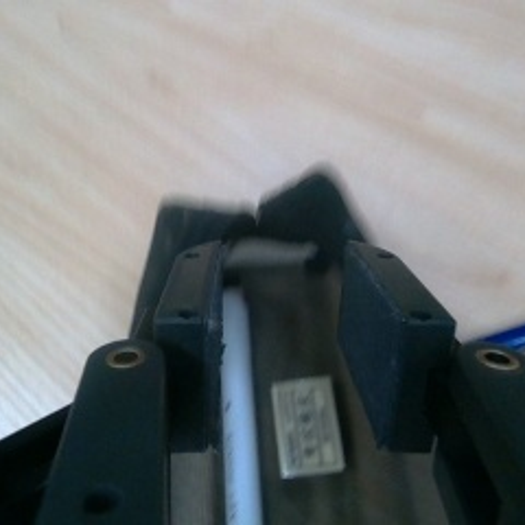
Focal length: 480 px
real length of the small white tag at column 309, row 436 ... 1.4 inches
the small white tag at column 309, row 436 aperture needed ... 0.9 inches
